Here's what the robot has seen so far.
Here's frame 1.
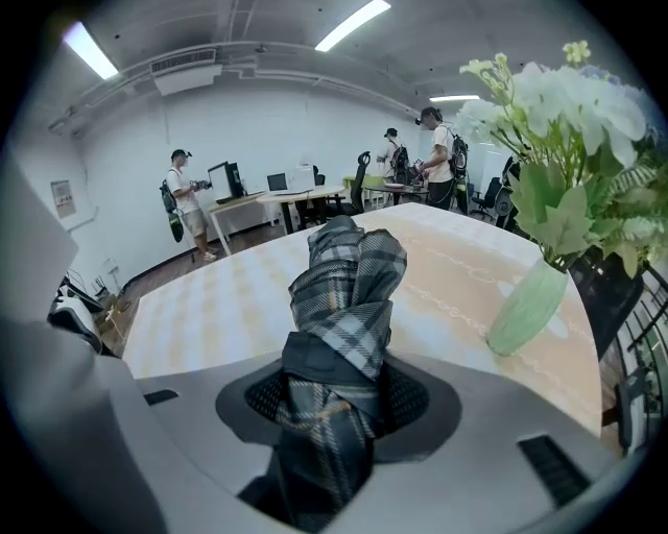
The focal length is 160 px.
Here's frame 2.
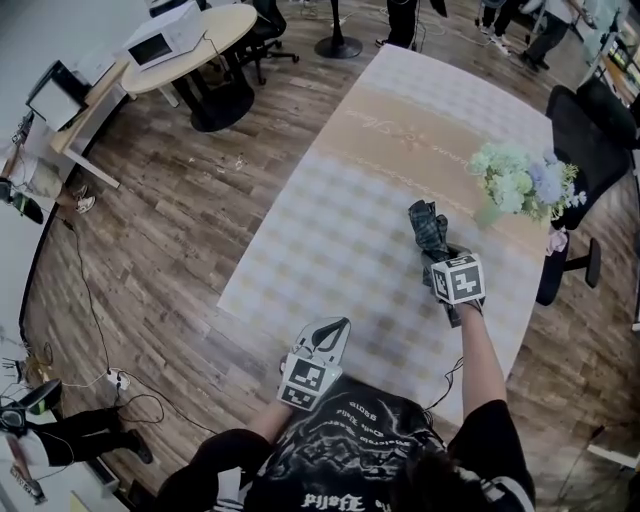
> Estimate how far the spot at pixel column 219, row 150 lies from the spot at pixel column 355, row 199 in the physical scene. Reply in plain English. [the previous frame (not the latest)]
Measured in 3D, the distance from the spot at pixel column 355, row 199 to the spot at pixel column 219, row 150 is 273.3 cm.
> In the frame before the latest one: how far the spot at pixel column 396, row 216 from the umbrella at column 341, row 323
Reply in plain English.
Straight-line distance, the spot at pixel column 396, row 216 to the umbrella at column 341, row 323: 64.1 cm.
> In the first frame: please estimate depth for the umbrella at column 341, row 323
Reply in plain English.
The umbrella at column 341, row 323 sits 7.6 cm from the camera.
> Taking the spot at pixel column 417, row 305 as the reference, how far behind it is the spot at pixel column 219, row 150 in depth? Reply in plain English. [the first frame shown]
Along the depth axis, the spot at pixel column 219, row 150 lies beyond the spot at pixel column 417, row 305 by 188.5 cm.
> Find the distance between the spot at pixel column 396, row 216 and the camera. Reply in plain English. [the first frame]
The camera sees the spot at pixel column 396, row 216 at a depth of 61.4 cm.
